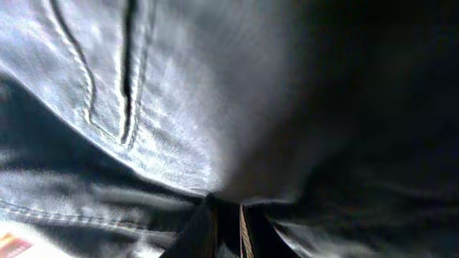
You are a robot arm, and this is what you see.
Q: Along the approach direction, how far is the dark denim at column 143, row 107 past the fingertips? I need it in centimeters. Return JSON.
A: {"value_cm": 1.6}
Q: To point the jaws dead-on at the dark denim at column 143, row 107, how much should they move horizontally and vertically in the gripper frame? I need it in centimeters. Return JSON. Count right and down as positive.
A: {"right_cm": -3.4, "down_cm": -4.0}
